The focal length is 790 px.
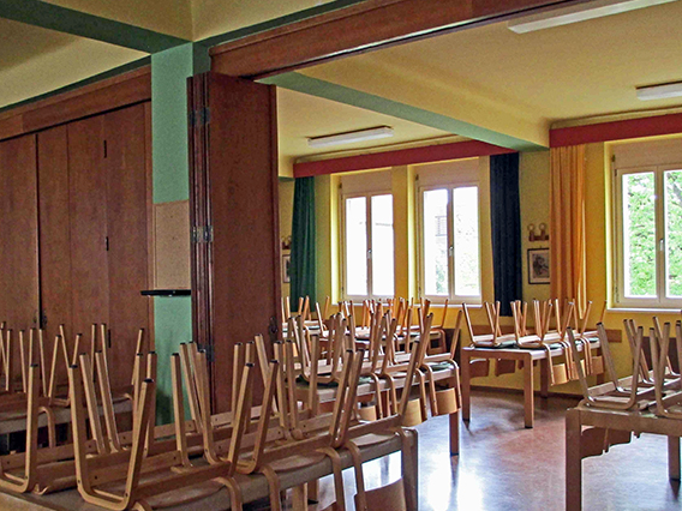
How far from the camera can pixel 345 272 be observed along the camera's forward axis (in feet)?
35.5

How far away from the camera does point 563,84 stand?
7005 mm

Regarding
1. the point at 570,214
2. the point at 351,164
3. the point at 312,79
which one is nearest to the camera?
the point at 312,79

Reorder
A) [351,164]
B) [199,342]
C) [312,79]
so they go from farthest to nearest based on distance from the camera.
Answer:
[351,164]
[312,79]
[199,342]

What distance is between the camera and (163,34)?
4.62 m

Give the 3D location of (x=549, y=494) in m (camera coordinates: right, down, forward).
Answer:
(1.23, 1.42, 4.60)

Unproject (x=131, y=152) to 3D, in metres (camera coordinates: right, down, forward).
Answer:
(-1.43, -0.70, 5.37)

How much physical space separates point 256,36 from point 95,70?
1.61m

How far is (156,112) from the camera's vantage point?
494 cm

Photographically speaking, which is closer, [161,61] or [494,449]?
[161,61]

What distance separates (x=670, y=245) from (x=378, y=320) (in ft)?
15.3

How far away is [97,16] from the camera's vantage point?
168 inches

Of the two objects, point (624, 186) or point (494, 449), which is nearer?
point (494, 449)

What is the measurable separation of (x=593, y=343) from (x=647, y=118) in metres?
2.37

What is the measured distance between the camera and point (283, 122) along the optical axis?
8.67 meters

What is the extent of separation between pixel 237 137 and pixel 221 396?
5.05 ft

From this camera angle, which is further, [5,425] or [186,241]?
[186,241]

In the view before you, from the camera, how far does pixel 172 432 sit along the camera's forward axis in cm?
348

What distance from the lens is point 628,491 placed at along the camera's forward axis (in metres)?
4.68

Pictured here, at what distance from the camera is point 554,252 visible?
859 centimetres

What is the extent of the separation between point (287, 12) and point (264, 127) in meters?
0.80

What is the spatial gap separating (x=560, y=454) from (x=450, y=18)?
339 cm

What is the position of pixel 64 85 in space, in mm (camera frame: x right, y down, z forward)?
(-2034, -1247, 5815)
